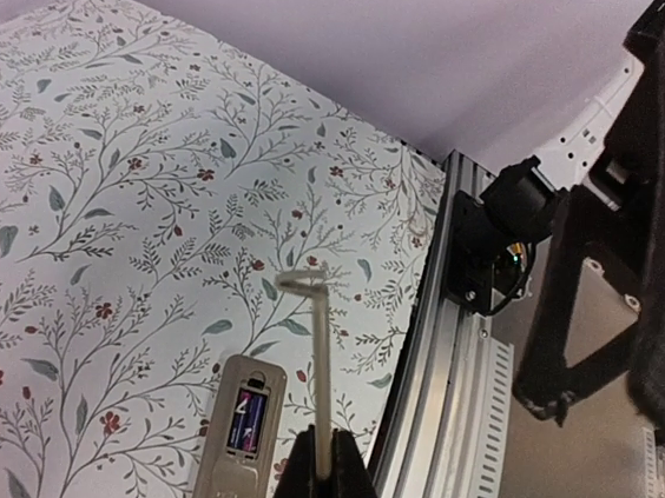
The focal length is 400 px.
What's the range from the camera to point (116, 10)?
511 millimetres

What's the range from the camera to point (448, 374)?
380 millimetres

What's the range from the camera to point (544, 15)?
453 millimetres

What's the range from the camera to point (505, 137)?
615 millimetres

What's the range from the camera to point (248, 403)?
269 millimetres

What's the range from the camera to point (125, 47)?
466 millimetres

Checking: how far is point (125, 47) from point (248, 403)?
497 millimetres

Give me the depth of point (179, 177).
381 millimetres

